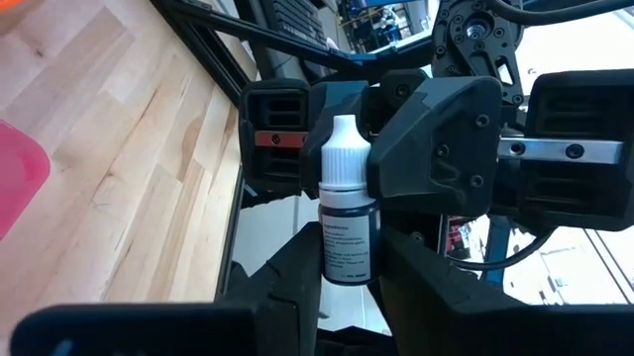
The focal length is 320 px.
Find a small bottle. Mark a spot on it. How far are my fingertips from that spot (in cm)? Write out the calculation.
Where the fingertips would meet: at (349, 237), depth ≈ 11.0 cm
Small bottle: at (349, 209), depth ≈ 8.7 cm
Forward = object depth - fingertip depth = 8.7 - 11.0 = -2.3 cm
Right of the fingertips ≈ -0.2 cm
Down from the fingertips ≈ -1.1 cm
Total distance = sqrt(forward^2 + right^2 + down^2) = sqrt((-2.3)^2 + (-0.2)^2 + (-1.1)^2) = 2.6 cm
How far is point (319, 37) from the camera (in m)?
0.98
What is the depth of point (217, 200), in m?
0.47
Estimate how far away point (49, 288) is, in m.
0.24
